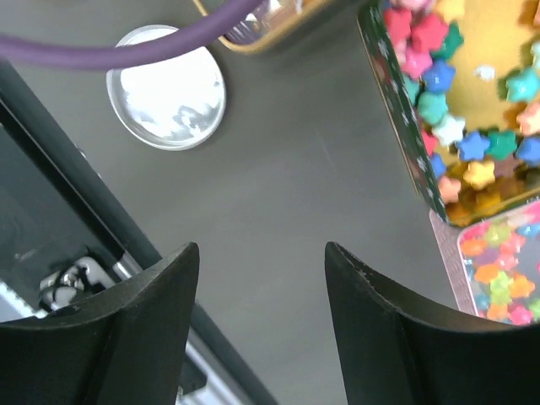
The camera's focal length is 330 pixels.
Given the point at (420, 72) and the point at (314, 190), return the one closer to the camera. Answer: the point at (420, 72)
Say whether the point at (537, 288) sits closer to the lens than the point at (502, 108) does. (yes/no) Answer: no
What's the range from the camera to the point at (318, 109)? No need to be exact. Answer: 26 centimeters
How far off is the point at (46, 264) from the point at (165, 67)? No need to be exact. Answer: 22 centimeters
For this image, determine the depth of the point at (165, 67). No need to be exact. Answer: 24 centimeters
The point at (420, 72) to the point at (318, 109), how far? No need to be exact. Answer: 8 centimeters
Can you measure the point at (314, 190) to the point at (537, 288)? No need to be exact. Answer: 24 centimeters
